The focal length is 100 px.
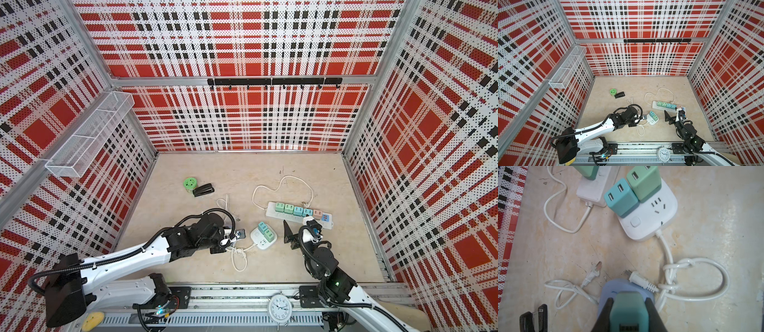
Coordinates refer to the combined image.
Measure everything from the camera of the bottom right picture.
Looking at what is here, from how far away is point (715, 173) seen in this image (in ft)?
0.548

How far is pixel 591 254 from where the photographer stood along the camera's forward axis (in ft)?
0.820

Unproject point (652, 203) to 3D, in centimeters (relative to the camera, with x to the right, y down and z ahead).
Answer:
(3.6, -7.1, 17.1)

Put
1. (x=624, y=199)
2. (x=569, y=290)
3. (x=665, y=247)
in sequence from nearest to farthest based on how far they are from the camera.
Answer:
(x=624, y=199), (x=665, y=247), (x=569, y=290)

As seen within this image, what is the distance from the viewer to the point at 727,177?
0.528 ft

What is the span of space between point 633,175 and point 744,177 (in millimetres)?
167

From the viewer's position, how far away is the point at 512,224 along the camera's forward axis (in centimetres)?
44.3

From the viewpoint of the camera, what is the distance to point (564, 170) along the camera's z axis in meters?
0.317

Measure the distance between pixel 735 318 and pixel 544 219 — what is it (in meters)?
0.508

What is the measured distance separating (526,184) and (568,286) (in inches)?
17.70

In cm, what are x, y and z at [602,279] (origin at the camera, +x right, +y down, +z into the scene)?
(-6.4, 6.4, 23.3)

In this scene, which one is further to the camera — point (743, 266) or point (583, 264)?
point (583, 264)

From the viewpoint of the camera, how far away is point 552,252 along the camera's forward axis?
1.002ft

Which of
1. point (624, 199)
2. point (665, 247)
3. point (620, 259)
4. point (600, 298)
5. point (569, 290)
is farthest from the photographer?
point (569, 290)

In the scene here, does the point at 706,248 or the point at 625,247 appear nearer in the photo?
the point at 706,248

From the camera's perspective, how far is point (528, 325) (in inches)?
10.20

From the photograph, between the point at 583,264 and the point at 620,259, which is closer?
the point at 620,259

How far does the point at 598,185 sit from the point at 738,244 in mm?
266

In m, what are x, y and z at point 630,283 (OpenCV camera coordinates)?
(-0.002, 0.056, 0.180)

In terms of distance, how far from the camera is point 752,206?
148mm

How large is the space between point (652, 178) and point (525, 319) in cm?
40.0

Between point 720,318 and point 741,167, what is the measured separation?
0.213 m

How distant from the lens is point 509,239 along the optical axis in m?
0.441
